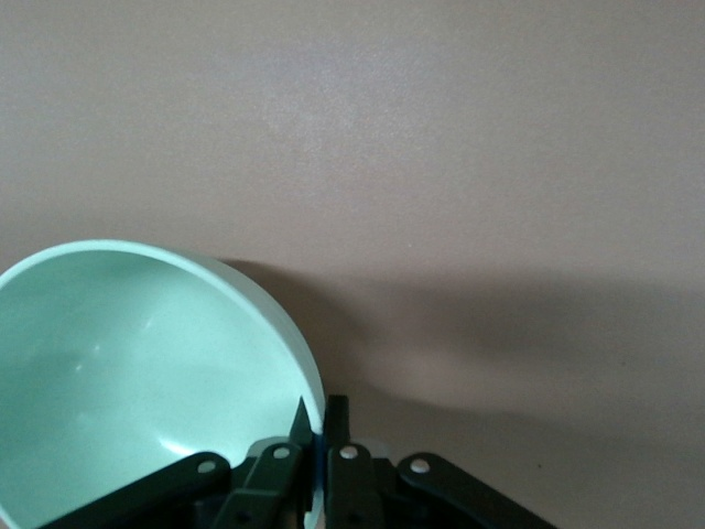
> How much larger is the depth of the spot at x=17, y=315 than that of the spot at x=449, y=500? Use centimetres.
5.3 cm
> How far off is the spot at x=307, y=418 from whoever took this picture? Use centimetres.
13.8 cm
> If I'm looking through this camera, how far away is the spot at x=596, y=304? Use centimetres.
16.3 cm
> What's the straight distance from the spot at x=17, y=315 over to the spot at x=596, y=304? Use centimetres.
21.3 cm
> Need depth of the spot at x=71, y=418 from the camera. Use centimetres.
17.3 cm
> How far is the spot at x=299, y=311 from me, looking through this camera? Use centimetres.
18.4 cm
> What is the distance between the camera and the spot at x=422, y=205? Use centimetres.
17.0 cm
